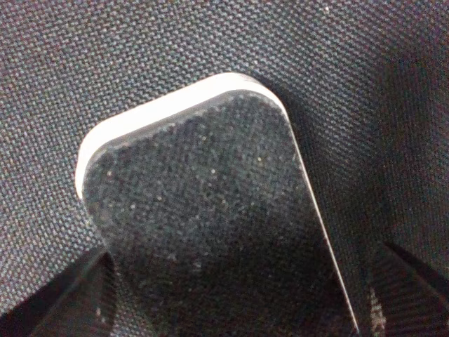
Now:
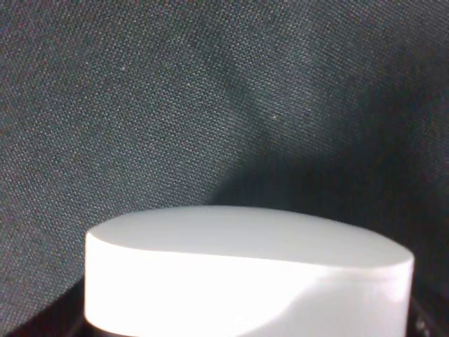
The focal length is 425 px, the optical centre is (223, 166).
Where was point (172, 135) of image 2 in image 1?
[151, 18]
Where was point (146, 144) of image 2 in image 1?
[106, 28]
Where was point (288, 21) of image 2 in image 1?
out of view
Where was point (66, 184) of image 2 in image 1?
out of view
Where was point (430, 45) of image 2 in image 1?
out of view
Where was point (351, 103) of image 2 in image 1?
out of view
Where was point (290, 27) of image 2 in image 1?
out of view
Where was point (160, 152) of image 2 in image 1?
[129, 45]
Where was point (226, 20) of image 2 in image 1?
out of view
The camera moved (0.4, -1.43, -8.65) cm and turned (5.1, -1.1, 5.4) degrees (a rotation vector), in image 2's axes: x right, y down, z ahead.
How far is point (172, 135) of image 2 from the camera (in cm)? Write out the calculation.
In image 1: (151, 18)
Lens distortion: small
Corrected for the turn = (151, 18) rotated by (-5.1, 1.1, -5.4) degrees = (150, 66)
Shift in y = 66 - 135 = -69 px
Pixels from centre = 66 - 166 = -100 px
Depth = (focal length * move down - pixels from centre * move ahead) / shift = (425 * (-1.43) - (-100) * (-8.65)) / (-69) = (-607.75 - 865) / (-69) = -1472.75 / (-69) = 21.3 cm
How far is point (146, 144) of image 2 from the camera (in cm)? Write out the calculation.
In image 1: (106, 28)
Lens distortion: small
Corrected for the turn = (106, 28) rotated by (-5.1, 1.1, -5.4) degrees = (107, 80)
Shift in y = 80 - 144 = -64 px
Pixels from centre = 80 - 166 = -86 px
Depth = (focal length * move down - pixels from centre * move ahead) / shift = (425 * (-1.43) - (-86) * (-8.65)) / (-64) = (-607.75 - 743.9) / (-64) = -1351.65 / (-64) = 21.1 cm
